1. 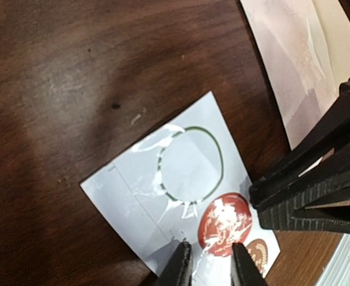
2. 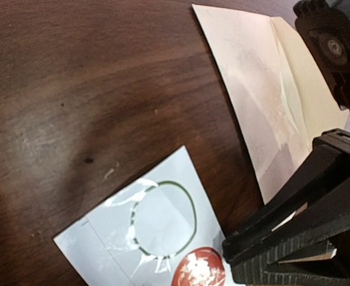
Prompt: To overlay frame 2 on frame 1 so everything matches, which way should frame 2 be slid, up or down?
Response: Up.

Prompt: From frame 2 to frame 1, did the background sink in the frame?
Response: No.

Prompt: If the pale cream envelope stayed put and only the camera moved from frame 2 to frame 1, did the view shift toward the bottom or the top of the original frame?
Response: The bottom.

